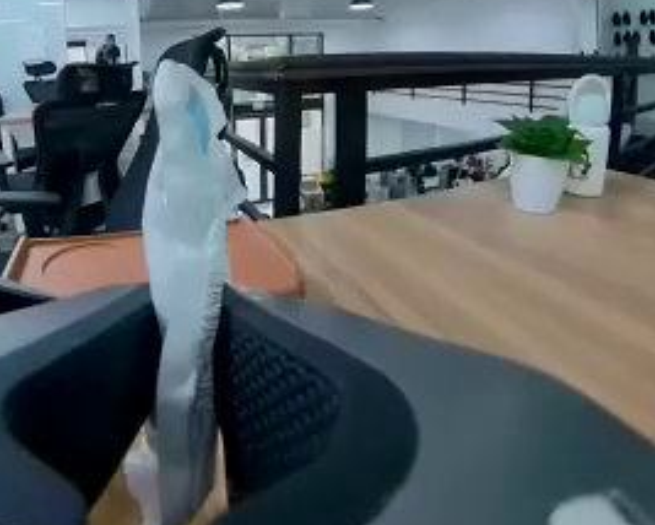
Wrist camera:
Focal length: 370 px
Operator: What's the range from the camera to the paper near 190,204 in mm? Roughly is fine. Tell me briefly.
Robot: Around 94 mm.
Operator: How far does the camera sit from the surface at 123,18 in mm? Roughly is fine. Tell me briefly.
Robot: Somewhere near 3715 mm.
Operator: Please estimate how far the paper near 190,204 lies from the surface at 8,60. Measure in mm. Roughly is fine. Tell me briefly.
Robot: ~5421 mm
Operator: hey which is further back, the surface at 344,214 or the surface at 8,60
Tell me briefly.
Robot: Farther: the surface at 8,60
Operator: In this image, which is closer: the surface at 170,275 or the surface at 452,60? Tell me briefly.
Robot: The surface at 170,275 is in front.
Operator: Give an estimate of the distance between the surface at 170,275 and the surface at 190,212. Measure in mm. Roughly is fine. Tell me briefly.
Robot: Around 18 mm.
